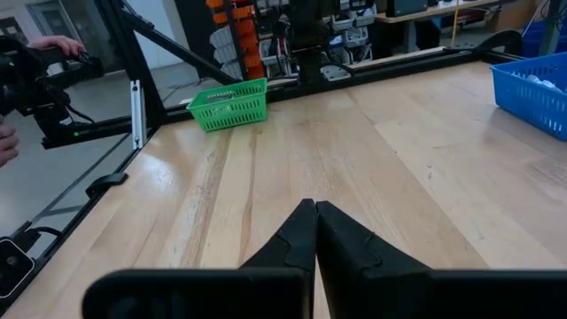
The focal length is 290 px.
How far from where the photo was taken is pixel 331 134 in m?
0.456

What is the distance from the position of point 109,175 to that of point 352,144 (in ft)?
1.254

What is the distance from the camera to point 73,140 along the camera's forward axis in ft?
2.116

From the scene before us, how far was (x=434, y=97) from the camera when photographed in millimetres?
499

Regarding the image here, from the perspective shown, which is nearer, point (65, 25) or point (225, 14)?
point (225, 14)

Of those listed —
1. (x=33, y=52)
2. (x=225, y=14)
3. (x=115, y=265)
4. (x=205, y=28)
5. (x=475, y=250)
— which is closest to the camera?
(x=475, y=250)

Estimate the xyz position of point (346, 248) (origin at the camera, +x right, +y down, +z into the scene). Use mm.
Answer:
(15, 20, 68)

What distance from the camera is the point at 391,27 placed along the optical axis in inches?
83.77

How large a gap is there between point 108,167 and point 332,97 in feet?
1.489

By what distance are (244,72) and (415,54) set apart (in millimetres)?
1733

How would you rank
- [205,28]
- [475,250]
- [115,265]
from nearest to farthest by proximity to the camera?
[475,250] < [115,265] < [205,28]

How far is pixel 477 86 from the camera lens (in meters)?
0.509

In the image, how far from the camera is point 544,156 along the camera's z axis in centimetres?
31.4

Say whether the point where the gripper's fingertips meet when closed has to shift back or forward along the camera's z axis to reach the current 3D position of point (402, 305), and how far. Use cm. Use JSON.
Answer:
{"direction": "back", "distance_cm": 6.7}

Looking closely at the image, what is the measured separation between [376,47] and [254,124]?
1924 millimetres

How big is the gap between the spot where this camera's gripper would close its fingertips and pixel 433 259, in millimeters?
175

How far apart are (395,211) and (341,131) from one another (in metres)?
0.197

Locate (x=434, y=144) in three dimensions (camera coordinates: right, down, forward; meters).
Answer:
(0.195, -0.023, 0.375)

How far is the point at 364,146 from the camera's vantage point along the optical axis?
0.404m

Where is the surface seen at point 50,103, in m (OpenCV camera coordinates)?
(-0.494, -0.126, 0.608)

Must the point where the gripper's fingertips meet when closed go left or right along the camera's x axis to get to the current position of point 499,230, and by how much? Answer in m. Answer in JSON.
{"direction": "right", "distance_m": 0.172}

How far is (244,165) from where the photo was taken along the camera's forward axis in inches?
16.64

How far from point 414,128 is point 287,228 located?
394mm

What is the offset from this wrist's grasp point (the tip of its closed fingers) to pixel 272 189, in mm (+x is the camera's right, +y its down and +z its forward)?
(-25, 14, 249)

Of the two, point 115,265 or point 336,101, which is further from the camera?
point 336,101

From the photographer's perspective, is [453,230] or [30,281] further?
[30,281]

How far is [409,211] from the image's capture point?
11.10 inches
